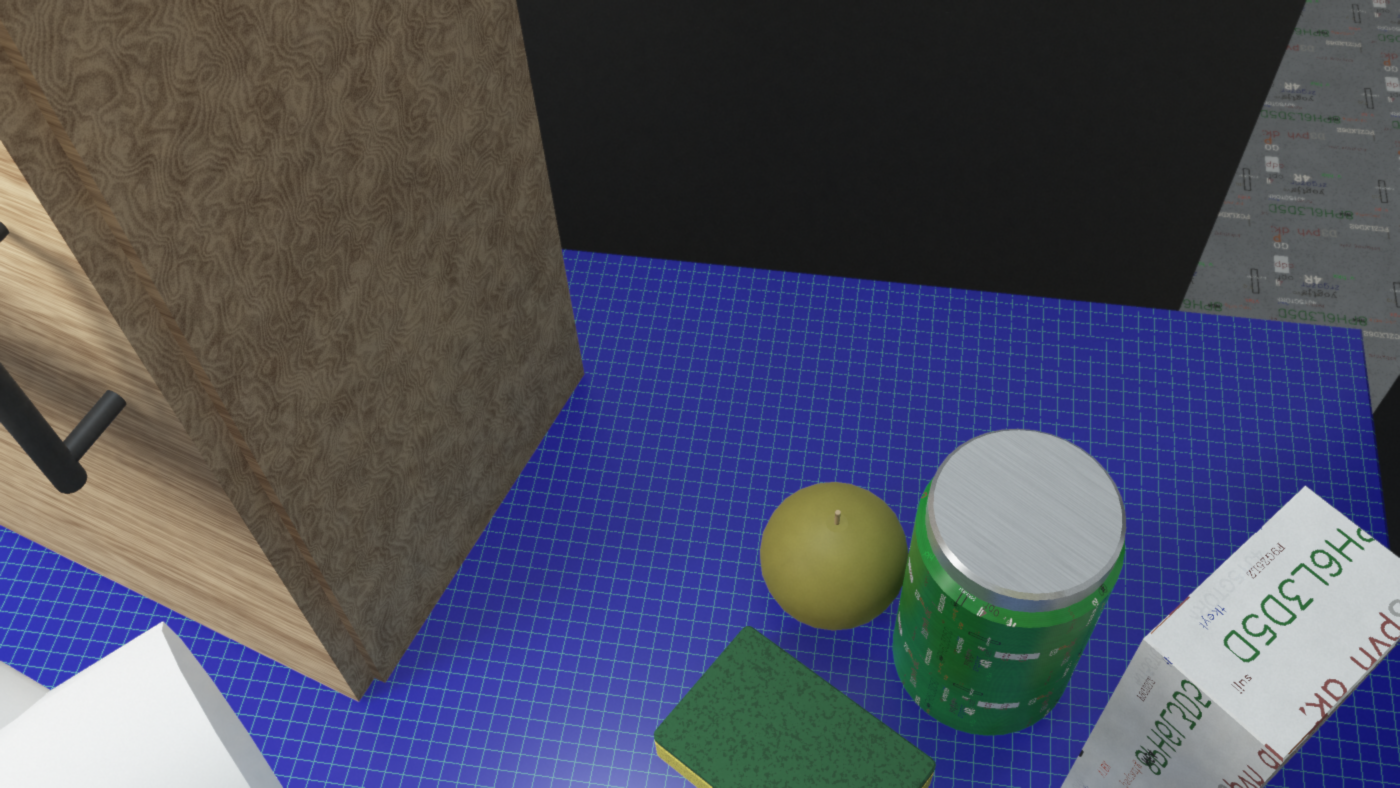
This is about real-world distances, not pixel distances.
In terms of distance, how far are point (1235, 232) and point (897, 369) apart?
4.677 ft

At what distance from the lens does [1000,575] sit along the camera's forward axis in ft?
1.798

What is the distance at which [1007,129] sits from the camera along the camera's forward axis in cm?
115.6

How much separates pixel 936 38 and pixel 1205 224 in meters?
0.311

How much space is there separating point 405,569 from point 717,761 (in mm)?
173

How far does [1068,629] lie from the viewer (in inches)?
22.28

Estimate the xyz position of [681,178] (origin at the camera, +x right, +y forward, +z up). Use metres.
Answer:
(-0.017, 1.269, 0.196)

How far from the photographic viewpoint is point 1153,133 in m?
1.135

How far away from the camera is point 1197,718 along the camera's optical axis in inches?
20.00

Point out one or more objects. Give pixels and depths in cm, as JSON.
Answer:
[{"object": "sponge", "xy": [781, 729], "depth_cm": 64.2}]

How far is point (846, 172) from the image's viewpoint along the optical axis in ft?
4.031

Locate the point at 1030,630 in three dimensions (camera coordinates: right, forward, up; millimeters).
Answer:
(132, 559, -95)

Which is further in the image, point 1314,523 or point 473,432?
point 473,432

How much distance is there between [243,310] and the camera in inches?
18.62

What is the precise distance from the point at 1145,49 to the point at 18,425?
0.881m

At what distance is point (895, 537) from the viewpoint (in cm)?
66.3

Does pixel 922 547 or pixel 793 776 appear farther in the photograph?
pixel 793 776

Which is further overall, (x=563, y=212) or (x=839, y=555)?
(x=563, y=212)
